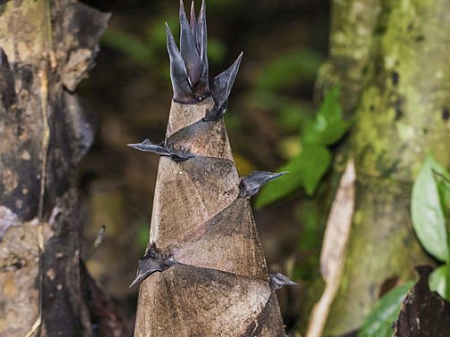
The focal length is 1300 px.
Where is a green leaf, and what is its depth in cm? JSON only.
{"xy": [309, 153], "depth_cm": 100.9}
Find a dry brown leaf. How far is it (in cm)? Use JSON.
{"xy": [333, 252], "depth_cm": 101.1}
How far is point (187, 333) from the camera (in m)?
0.699
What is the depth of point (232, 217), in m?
0.697
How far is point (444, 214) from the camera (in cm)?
88.0
